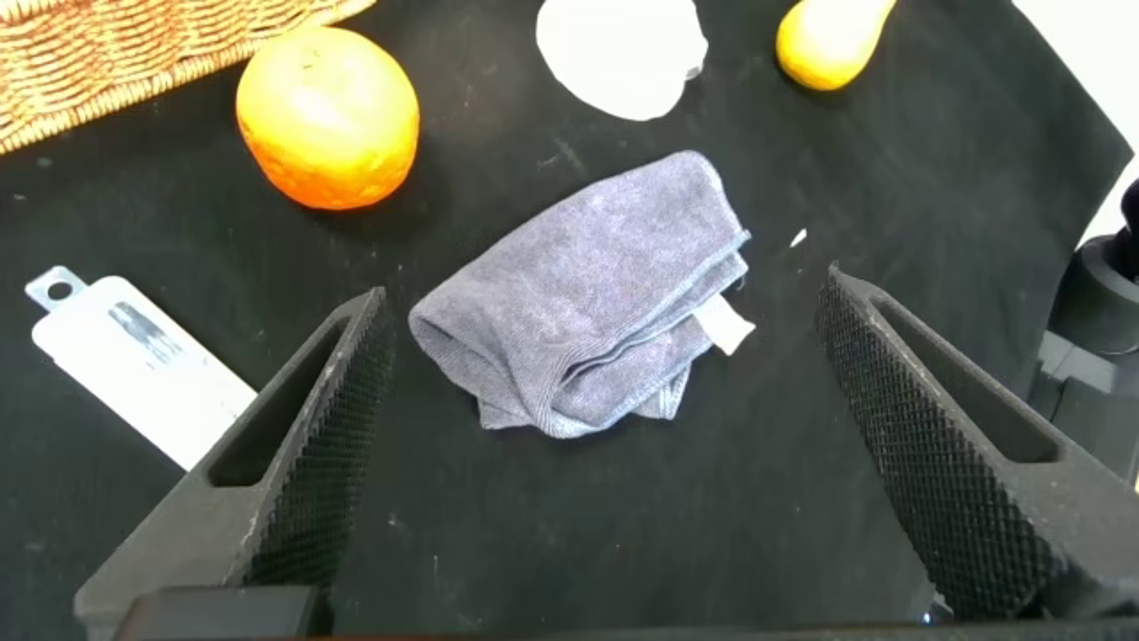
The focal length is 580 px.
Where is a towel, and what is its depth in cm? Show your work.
Pixel: (588, 305)
Opposite edges: (539, 216), (672, 416)
Apparent size = √((672 - 539)² + (416 - 216)²) = 240 px
Physical size ≈ 11.9 cm
Depth = focal length × physical size / apparent size = 580 × 11.9 / 240 = 28.8 cm
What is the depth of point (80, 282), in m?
0.223
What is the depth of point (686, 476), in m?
0.293
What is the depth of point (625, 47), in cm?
34.8
